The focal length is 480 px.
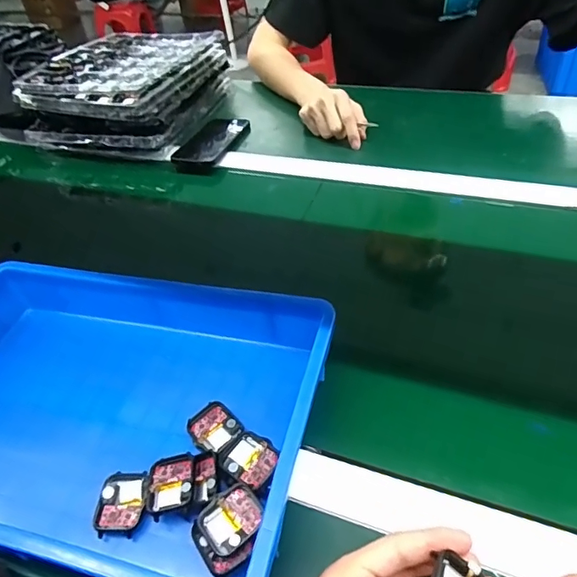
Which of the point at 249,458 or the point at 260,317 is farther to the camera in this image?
the point at 260,317

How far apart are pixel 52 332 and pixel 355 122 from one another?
0.52 metres

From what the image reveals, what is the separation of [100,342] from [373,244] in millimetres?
826

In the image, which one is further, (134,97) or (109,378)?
(134,97)

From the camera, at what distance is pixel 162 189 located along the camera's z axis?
822mm

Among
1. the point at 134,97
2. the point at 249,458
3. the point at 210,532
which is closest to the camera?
the point at 210,532

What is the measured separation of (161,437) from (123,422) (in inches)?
1.58

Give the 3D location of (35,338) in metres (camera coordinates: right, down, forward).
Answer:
(-0.264, 0.053, 0.508)

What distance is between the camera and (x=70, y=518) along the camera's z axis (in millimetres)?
368

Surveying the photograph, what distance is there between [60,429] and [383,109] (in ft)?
2.29

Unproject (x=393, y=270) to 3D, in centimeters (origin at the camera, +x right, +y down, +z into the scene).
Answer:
(26.8, -4.7, 123.6)

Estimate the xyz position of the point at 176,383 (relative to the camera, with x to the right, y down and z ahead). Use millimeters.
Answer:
(-105, 89, 457)

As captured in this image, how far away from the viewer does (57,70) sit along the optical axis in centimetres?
83.1

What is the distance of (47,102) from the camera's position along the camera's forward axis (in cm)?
81.5

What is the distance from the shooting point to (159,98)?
780mm

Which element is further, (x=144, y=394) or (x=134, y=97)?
(x=134, y=97)

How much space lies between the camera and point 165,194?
33.39 inches

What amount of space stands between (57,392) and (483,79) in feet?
3.17

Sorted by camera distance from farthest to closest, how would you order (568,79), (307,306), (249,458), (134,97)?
(568,79) → (134,97) → (307,306) → (249,458)

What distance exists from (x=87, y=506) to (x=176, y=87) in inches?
26.23

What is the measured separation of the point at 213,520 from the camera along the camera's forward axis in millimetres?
342

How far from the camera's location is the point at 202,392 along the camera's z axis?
0.45 metres

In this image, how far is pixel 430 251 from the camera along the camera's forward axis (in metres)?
1.17
